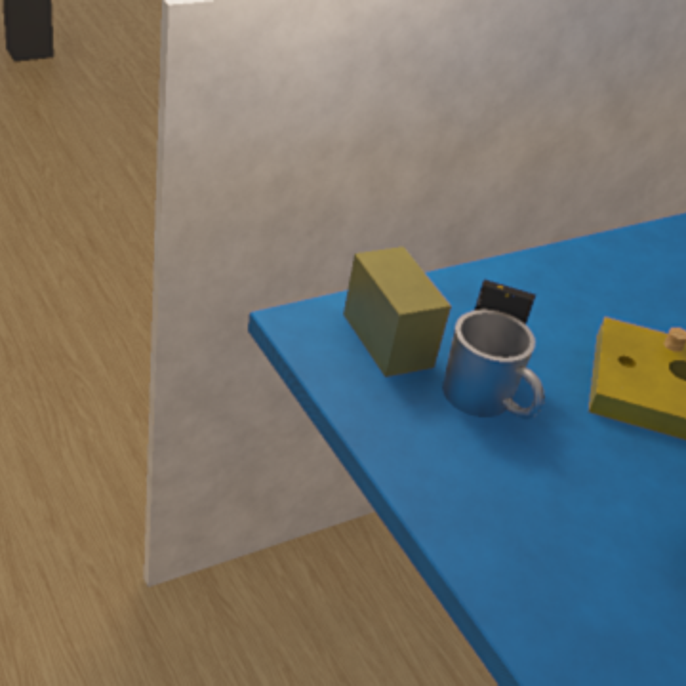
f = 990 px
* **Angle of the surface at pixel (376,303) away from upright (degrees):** 1
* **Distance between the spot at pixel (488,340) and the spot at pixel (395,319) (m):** 0.107
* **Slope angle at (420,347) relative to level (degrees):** 90
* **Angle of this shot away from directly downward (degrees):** 51
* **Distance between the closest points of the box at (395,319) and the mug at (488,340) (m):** 0.013
